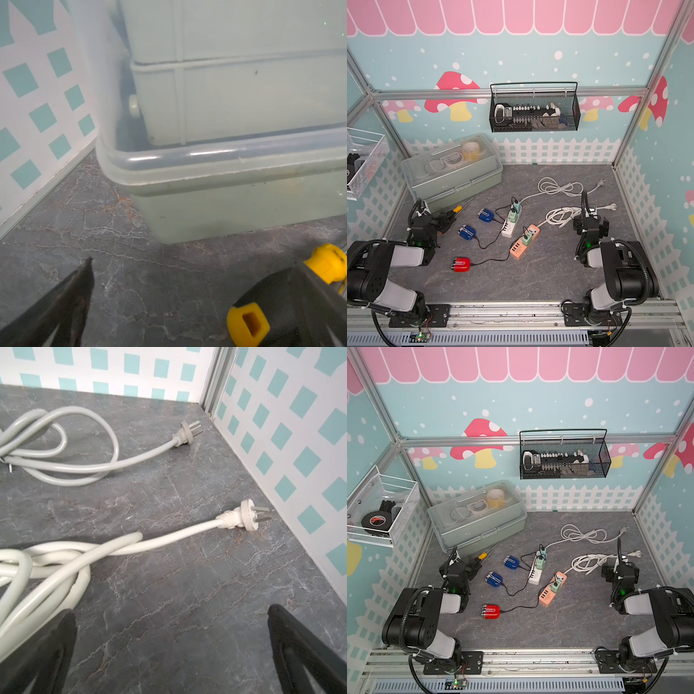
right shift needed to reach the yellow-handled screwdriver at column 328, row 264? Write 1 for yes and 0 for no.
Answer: 1
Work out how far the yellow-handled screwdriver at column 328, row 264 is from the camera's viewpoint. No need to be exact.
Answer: 146 mm.
